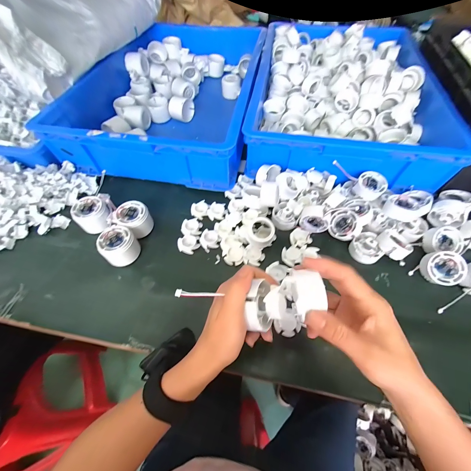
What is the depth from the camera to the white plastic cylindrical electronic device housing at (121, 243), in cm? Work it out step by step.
Edge pixels: (104, 230), (133, 262)
Physical size parallel to the image plane ≈ 7.9 cm
Size in the image = √((133 − 104)² + (262 − 230)²) = 43 px
Focal length ≈ 230 px
Depth = focal length × physical size / size in the image = 230 × 7.9 / 43 = 42.3 cm
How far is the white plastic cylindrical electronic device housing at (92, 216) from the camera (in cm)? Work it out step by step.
Edge pixels: (70, 208), (115, 208)
Physical size parallel to the image plane ≈ 8.9 cm
Size in the image = 115 − 70 = 45 px
Depth = focal length × physical size / size in the image = 230 × 8.9 / 45 = 45.5 cm
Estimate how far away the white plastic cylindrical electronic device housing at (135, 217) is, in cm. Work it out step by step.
Edge pixels: (118, 206), (152, 229)
Physical size parallel to the image plane ≈ 8.0 cm
Size in the image = √((152 − 118)² + (229 − 206)²) = 41 px
Depth = focal length × physical size / size in the image = 230 × 8.0 / 41 = 44.9 cm
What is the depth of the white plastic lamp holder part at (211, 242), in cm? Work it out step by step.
Edge pixels: (205, 229), (214, 249)
Physical size parallel to the image plane ≈ 4.2 cm
Size in the image = √((214 − 205)² + (249 − 229)²) = 22 px
Depth = focal length × physical size / size in the image = 230 × 4.2 / 22 = 43.9 cm
